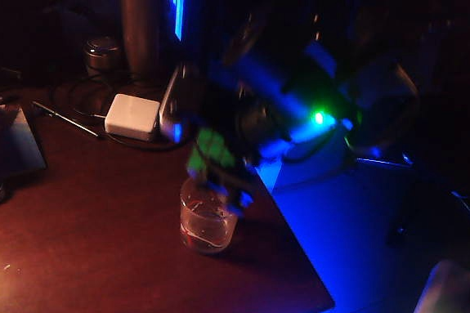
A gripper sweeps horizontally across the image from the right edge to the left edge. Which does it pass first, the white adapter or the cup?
The cup.
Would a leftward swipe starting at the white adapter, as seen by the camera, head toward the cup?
No.
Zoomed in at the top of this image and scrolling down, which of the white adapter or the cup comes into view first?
The white adapter.
